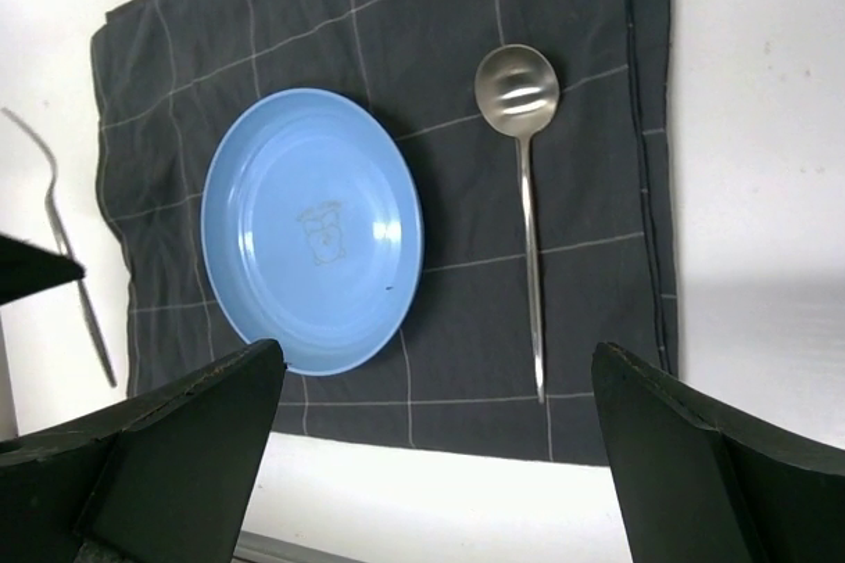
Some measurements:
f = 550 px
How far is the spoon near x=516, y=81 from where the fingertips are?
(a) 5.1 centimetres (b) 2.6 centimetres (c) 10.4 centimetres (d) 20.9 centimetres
(d)
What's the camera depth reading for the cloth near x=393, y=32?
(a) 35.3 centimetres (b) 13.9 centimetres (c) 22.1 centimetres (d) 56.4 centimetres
(a)
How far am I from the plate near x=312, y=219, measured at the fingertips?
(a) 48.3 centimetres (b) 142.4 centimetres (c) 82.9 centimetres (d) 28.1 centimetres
(d)
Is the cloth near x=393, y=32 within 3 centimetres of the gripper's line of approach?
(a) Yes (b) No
(b)
